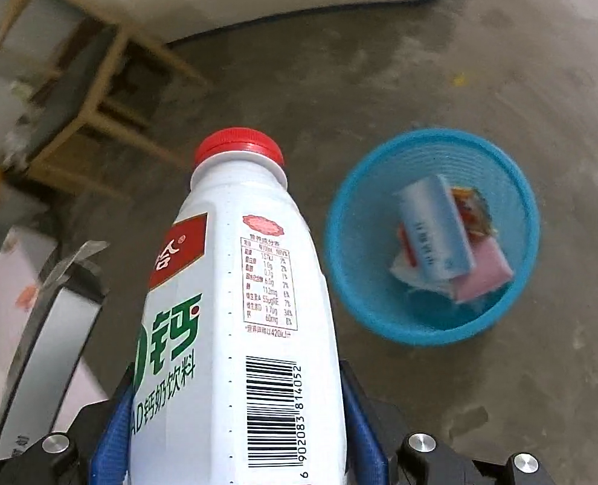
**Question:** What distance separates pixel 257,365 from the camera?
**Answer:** approx. 3.2in

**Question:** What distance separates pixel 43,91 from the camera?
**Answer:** approx. 41.9in

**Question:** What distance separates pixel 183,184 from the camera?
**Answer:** approx. 39.9in

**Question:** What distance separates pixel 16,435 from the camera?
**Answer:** approx. 4.0in

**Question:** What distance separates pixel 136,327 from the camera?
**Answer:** approx. 36.8in

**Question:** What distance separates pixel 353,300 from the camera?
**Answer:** approx. 16.0in

